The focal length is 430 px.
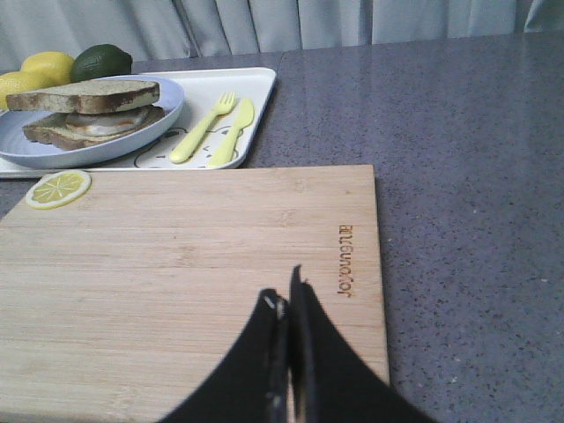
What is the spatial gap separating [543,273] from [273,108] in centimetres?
35.5

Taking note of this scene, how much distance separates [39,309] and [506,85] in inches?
21.29

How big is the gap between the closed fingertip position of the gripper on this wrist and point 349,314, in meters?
0.16

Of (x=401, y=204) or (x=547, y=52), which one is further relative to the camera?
(x=547, y=52)

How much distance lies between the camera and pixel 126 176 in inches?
16.79

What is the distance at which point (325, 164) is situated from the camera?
0.43m

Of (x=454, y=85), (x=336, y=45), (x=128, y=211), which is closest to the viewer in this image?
(x=128, y=211)

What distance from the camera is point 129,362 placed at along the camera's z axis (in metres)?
0.26

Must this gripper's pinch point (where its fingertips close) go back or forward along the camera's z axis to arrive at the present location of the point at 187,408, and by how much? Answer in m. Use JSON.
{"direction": "back", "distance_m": 0.051}

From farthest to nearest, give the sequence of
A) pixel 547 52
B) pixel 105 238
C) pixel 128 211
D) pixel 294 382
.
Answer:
pixel 547 52 > pixel 128 211 > pixel 105 238 > pixel 294 382

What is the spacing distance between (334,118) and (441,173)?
15.7cm

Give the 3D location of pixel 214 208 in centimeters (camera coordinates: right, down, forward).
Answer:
(-5.5, 0.6, 36.9)

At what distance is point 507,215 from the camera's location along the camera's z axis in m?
0.35

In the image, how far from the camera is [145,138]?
470 millimetres

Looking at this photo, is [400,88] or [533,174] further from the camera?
[400,88]

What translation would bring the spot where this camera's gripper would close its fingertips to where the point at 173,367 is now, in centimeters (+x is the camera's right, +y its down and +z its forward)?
(-6.4, 6.4, 13.6)

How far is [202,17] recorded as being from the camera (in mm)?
702

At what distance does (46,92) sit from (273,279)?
342mm

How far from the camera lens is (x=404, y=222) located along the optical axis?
0.35 metres

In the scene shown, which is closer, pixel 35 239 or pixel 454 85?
pixel 35 239

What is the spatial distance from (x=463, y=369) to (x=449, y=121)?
30.3 cm

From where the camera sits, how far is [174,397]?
238 mm

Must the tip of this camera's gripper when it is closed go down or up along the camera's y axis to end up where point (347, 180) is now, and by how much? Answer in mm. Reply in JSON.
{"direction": "up", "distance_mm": 50}

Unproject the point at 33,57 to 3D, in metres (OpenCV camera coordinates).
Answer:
(-0.353, -0.206, 0.629)

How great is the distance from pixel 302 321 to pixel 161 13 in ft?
2.40

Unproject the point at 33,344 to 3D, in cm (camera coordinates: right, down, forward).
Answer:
(-15.7, 9.1, 27.9)

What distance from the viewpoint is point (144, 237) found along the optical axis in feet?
1.15
